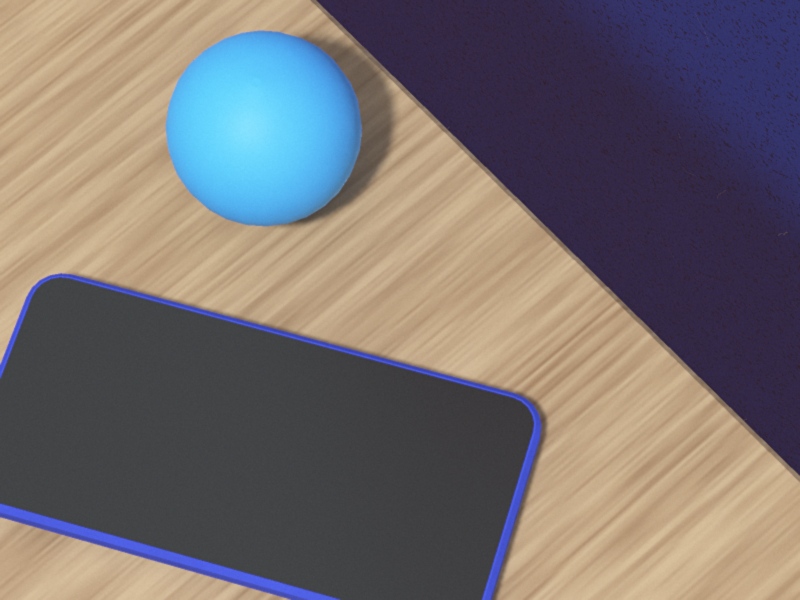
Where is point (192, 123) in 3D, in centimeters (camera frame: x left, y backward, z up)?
(5.9, -80.3, 5.0)

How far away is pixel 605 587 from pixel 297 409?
0.10 metres

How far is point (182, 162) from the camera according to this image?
2.658ft

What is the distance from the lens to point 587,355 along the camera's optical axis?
82.2cm

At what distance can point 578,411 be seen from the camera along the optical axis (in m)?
0.81

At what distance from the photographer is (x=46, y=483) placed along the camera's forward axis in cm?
80.3

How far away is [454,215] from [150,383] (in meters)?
0.10

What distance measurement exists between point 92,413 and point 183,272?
2.12 inches

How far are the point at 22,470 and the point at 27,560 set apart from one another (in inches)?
1.00

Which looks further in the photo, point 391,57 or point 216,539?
point 391,57

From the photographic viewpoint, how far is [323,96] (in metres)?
0.80

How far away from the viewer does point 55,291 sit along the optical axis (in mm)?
827

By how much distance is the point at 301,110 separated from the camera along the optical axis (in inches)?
31.40

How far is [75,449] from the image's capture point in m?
0.81

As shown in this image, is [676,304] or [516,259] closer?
[516,259]

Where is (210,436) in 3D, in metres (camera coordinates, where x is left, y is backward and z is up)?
(0.054, -0.807, -0.039)

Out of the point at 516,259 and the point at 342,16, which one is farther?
the point at 342,16

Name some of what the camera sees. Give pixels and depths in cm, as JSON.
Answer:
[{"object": "ball", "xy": [263, 128], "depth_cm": 79.5}]
